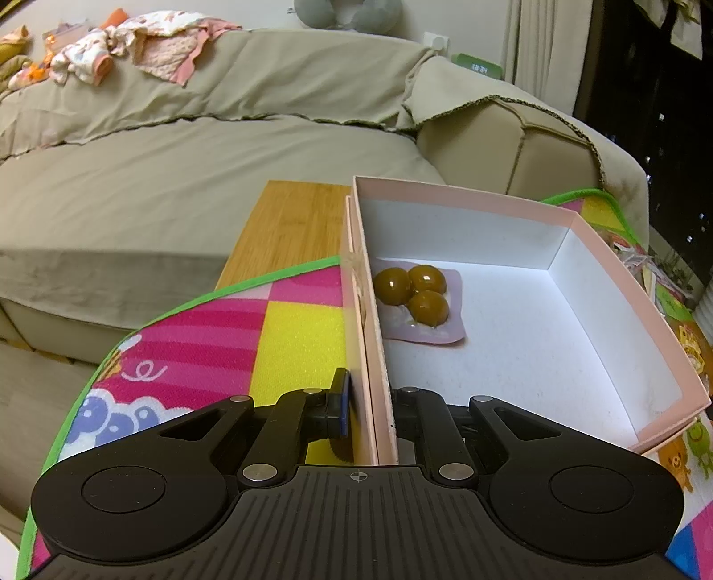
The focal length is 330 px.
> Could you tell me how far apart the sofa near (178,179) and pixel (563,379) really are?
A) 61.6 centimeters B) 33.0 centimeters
A) 61.6 centimeters
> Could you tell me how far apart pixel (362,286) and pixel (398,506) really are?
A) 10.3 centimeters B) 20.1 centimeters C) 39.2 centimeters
A) 10.3 centimeters
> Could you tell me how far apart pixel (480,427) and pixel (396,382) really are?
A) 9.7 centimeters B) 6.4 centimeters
A) 9.7 centimeters
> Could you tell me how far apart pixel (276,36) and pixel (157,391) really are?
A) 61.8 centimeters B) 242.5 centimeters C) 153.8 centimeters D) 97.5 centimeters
D) 97.5 centimeters
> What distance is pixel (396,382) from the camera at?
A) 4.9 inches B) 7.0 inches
B) 7.0 inches
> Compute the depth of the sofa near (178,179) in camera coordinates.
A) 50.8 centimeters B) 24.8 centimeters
A) 50.8 centimeters
